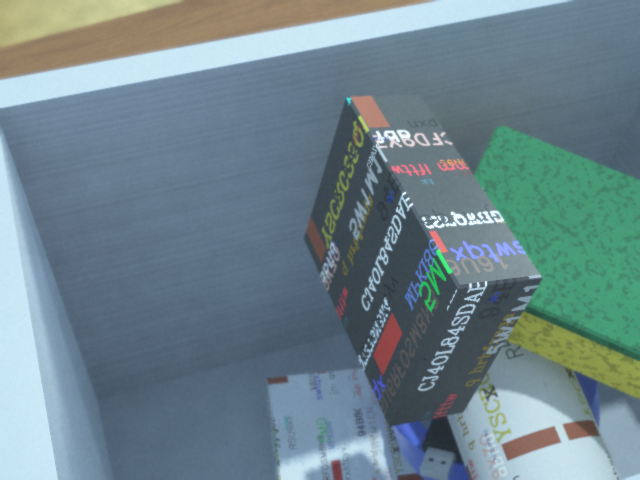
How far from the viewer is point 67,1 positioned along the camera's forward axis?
1947 millimetres

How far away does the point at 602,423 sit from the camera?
467 mm

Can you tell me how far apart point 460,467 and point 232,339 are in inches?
5.65

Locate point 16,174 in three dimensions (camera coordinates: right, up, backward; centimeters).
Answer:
(-10.6, 2.3, -30.3)

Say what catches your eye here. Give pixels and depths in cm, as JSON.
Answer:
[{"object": "box", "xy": [414, 258], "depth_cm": 26.2}]

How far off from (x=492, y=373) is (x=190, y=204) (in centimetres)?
13.8

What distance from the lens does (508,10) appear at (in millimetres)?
328

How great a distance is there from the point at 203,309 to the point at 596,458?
0.196m

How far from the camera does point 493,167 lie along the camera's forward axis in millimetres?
330

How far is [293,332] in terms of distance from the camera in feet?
1.544

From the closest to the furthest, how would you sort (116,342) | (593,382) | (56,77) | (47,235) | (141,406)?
(56,77), (47,235), (593,382), (116,342), (141,406)

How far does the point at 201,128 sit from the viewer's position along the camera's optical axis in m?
0.322

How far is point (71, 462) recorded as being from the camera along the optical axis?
0.254 m

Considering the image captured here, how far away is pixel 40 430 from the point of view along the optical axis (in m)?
0.220

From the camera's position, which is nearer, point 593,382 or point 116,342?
point 593,382

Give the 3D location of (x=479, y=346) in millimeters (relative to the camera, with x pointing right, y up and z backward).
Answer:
(49, -33, -269)

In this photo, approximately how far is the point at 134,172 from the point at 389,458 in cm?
18.9

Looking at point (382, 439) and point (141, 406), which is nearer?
point (382, 439)
